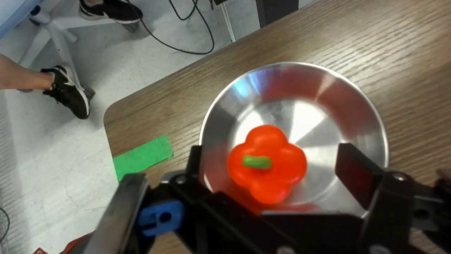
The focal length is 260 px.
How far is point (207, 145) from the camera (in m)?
0.21
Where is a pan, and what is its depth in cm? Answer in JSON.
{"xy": [310, 131], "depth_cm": 21.5}
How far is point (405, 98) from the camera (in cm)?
20.7
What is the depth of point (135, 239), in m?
0.09
